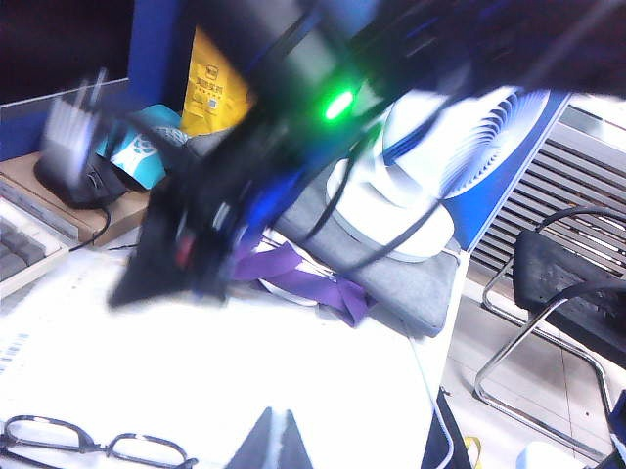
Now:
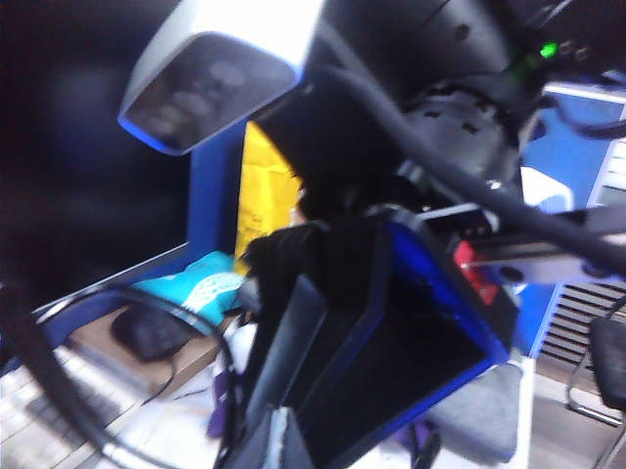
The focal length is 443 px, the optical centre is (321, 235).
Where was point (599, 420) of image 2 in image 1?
[506, 319]
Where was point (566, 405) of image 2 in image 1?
[481, 304]
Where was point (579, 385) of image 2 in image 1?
[496, 288]
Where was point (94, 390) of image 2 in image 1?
[15, 227]
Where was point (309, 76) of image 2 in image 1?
out of view
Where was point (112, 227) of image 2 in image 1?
[35, 34]
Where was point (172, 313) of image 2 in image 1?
[109, 160]
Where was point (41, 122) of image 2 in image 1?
out of view
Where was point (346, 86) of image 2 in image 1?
out of view
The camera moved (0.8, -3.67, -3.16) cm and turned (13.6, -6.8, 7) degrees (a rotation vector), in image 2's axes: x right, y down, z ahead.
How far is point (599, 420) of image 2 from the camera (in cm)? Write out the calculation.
Match in image 1: (506, 319)
Lens distortion: small
Corrected for the turn = (506, 319) rotated by (-13.6, 6.8, -7) degrees = (606, 414)
Disparity in x = 606 - 599 = 7 px, too small to triangulate
Estimated depth: about 178.2 cm
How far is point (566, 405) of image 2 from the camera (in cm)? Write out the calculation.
Match in image 1: (481, 304)
Lens distortion: small
Corrected for the turn = (481, 304) rotated by (-13.6, 6.8, -7) degrees = (572, 398)
Disparity in y = 398 - 405 = -7 px, too small to triangulate
Estimated depth: about 184.6 cm
